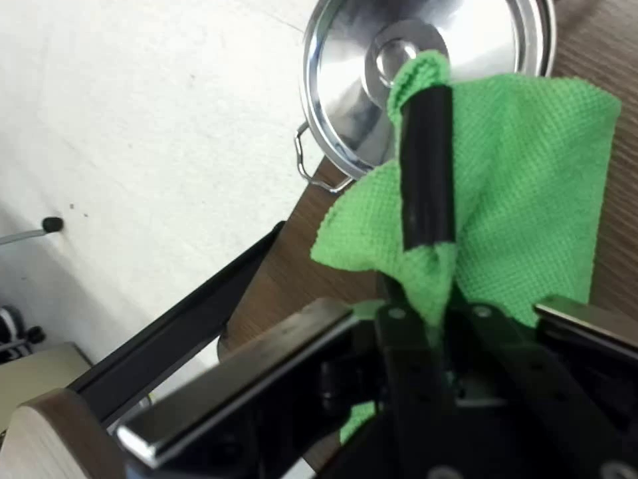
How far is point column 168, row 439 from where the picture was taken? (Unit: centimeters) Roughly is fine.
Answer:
8
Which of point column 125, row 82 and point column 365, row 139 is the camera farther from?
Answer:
point column 125, row 82
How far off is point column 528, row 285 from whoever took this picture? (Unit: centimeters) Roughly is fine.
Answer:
15
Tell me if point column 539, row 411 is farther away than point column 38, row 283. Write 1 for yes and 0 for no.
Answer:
0
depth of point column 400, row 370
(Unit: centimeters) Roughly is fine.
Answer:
9
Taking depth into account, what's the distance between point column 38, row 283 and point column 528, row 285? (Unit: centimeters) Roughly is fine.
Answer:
205
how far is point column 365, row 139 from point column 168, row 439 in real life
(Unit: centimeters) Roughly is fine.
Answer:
15
